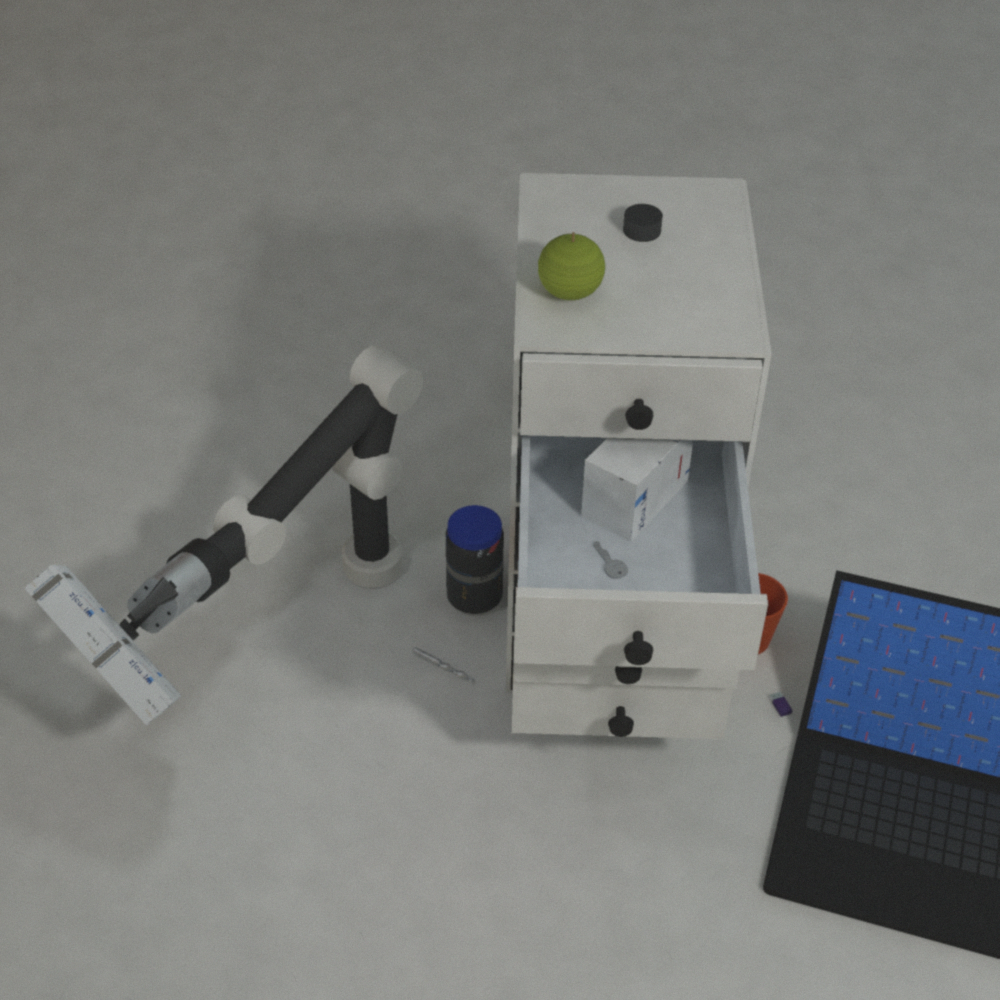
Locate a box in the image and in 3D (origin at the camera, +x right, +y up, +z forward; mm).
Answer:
(633, 481), at (133, 18, 1565)

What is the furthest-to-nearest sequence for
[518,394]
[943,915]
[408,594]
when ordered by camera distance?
[408,594] > [943,915] > [518,394]

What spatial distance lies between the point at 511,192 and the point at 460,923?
1372 mm

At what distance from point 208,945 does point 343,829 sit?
7.67 inches

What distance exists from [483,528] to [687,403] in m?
0.43

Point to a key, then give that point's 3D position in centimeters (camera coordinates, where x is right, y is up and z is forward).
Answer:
(611, 564), at (11.3, -6.5, 159.4)

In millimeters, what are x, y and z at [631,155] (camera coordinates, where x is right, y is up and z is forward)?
(228, 598, 2727)

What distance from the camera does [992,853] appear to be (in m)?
1.73

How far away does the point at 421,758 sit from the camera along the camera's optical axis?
182.3 centimetres

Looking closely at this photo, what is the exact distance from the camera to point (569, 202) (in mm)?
1685

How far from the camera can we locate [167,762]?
71.45 inches

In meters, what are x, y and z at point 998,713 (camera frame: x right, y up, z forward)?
(0.565, -0.242, 1.780)

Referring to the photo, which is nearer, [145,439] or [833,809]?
[833,809]

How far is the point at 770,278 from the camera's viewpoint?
97.75 inches

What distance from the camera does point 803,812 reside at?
1.76m

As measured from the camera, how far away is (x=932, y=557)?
81.10 inches

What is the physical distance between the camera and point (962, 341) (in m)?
2.38

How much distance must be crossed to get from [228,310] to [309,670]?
726 mm

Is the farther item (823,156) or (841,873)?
(823,156)
